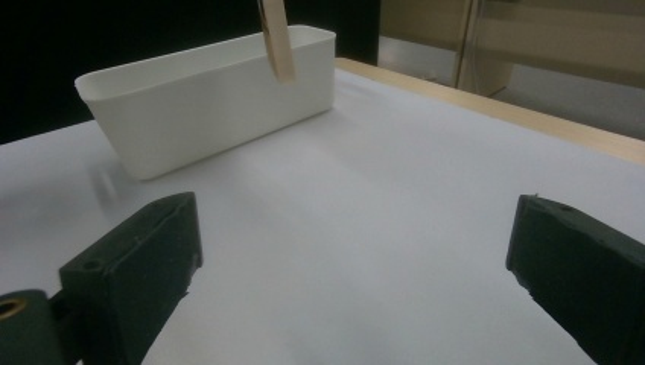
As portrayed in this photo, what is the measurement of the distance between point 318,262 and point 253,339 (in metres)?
0.07

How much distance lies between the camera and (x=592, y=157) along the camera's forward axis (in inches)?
12.91

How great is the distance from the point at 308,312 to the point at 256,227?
0.305 feet

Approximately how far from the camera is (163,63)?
39.0cm

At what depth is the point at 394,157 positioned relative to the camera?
353mm

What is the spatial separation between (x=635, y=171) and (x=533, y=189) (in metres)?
0.10

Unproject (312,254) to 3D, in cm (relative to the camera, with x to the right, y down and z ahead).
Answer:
(-0.7, 5.6, 25.5)

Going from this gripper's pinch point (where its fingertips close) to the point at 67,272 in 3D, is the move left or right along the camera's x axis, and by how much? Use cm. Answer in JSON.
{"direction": "left", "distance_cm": 5.2}

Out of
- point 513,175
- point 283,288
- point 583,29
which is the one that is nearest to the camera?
point 283,288

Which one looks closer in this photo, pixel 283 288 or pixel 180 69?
pixel 283 288

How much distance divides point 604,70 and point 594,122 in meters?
0.53

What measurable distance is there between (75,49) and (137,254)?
0.89 meters

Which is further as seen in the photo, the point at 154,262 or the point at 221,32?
the point at 221,32

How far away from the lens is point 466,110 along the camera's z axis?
0.43 meters

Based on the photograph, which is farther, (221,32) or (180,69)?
(221,32)

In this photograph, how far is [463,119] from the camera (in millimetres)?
409

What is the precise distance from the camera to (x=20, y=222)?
306 millimetres

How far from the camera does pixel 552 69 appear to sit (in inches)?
56.90

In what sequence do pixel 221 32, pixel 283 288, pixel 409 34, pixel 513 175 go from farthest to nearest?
pixel 409 34 > pixel 221 32 > pixel 513 175 > pixel 283 288

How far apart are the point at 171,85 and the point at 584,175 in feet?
1.30

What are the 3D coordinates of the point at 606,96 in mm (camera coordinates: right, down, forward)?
(1688, -509, 1950)

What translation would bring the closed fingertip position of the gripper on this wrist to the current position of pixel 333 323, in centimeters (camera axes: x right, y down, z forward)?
(-0.1, 8.3, 9.7)

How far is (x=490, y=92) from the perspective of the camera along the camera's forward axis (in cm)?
207.2

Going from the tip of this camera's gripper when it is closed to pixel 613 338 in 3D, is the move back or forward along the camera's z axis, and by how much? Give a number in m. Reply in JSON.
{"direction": "back", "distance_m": 0.047}

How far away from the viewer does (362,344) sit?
19.7 cm

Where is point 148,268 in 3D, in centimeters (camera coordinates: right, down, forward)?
(-3.5, 1.7, 6.6)

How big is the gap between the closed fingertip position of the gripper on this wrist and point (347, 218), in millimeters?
173
